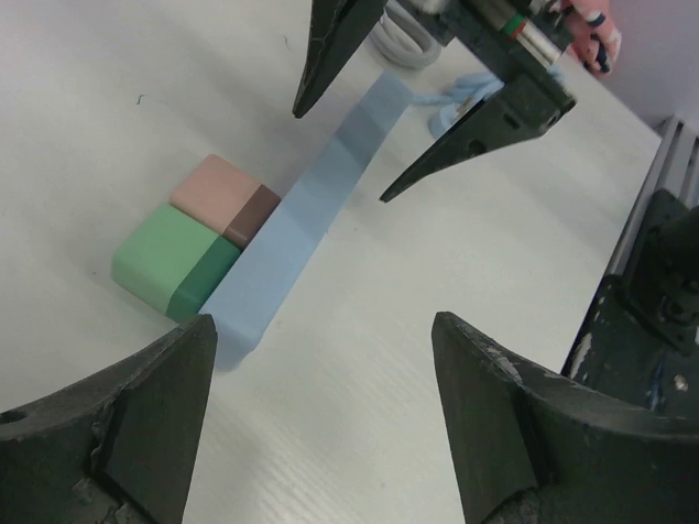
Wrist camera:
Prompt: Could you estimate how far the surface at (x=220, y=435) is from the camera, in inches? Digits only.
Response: 8.2

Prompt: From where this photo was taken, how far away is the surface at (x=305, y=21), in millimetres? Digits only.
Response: 391

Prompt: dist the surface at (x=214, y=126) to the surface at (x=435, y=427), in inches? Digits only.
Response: 8.7

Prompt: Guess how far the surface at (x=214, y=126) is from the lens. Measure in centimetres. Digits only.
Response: 29.3

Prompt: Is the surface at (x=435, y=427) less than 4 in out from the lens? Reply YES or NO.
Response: NO

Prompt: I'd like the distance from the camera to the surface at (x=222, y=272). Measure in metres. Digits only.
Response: 0.212

